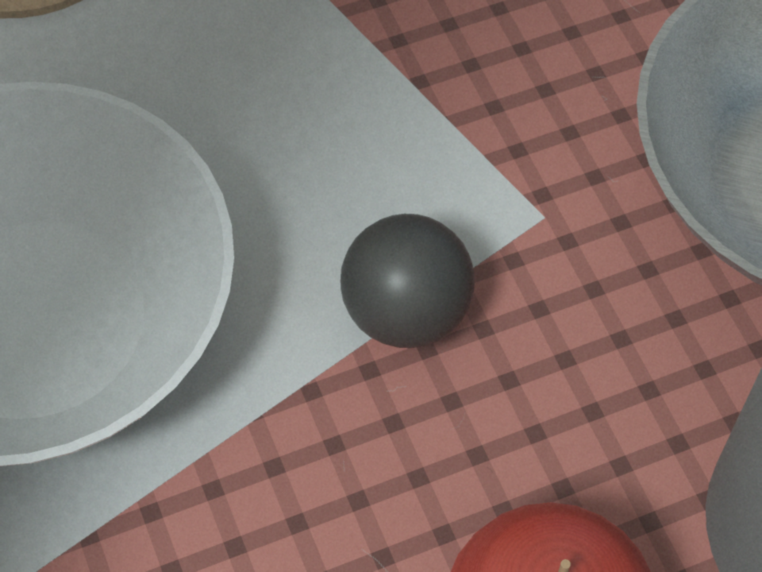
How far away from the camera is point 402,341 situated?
501 millimetres

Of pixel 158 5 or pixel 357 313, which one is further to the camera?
pixel 158 5

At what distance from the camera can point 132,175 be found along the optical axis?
531 millimetres

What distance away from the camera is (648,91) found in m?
0.526

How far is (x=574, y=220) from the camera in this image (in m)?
0.549

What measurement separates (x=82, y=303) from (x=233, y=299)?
0.162 feet

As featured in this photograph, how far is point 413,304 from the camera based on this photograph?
1.610ft

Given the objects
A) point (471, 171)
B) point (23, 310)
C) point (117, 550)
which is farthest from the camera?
point (471, 171)

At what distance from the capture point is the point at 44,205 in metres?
0.540

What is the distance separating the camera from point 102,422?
48.7cm

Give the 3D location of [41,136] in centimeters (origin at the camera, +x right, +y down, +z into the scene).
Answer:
(-11.3, -5.0, 53.4)

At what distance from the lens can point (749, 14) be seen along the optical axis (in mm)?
559

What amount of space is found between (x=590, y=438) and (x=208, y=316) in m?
0.126

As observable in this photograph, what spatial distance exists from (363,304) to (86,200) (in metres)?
0.108

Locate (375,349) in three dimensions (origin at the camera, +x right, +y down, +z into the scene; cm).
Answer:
(-0.2, 2.1, 52.3)

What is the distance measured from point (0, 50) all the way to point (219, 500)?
0.641ft

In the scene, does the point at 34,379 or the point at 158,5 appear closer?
the point at 34,379

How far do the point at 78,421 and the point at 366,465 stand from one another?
0.090m

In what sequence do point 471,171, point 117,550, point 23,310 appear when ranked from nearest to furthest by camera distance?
point 117,550 → point 23,310 → point 471,171

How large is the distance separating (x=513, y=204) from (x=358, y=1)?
0.342ft

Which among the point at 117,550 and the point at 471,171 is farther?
the point at 471,171

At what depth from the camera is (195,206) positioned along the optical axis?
0.514 metres

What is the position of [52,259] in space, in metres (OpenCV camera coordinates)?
(-0.109, -0.009, 0.534)
